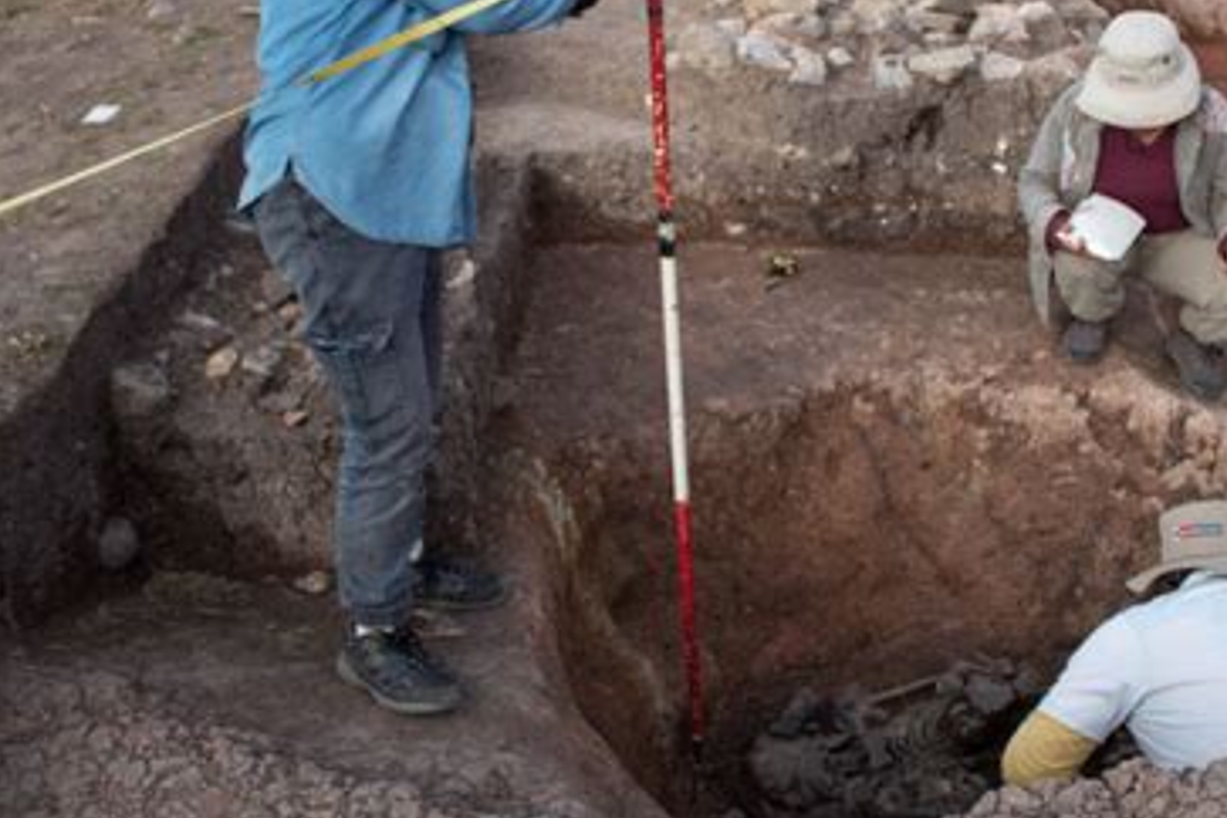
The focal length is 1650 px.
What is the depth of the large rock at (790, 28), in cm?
657.0
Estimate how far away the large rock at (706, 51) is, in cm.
635.0
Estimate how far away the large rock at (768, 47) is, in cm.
629.7
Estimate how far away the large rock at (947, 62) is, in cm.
618.8
